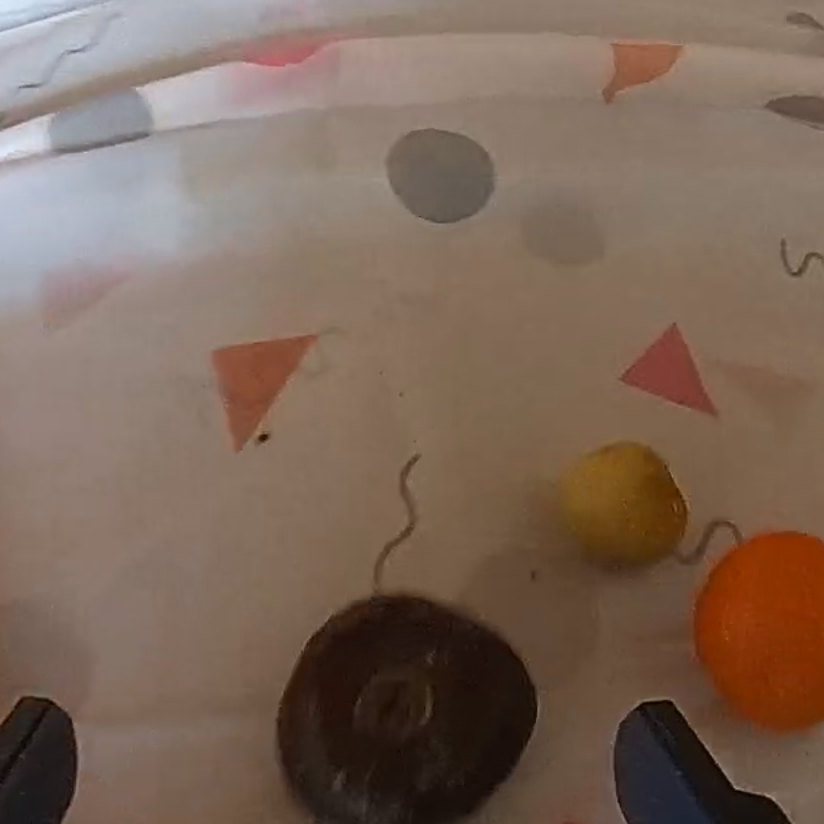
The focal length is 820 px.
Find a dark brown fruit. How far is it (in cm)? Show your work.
Pixel: (404, 719)
Opposite edges: (292, 675), (511, 771)
Size in pixels = √((511 - 292)² + (771 - 675)²) = 239 px
Real size ≈ 4.1 cm
Distance from the camera = focal length × real size / size in pixels = 820 × 4.1 / 239 = 14.1 cm
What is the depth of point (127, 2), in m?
0.260
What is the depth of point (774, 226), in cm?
22.5
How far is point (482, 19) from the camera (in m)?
0.258
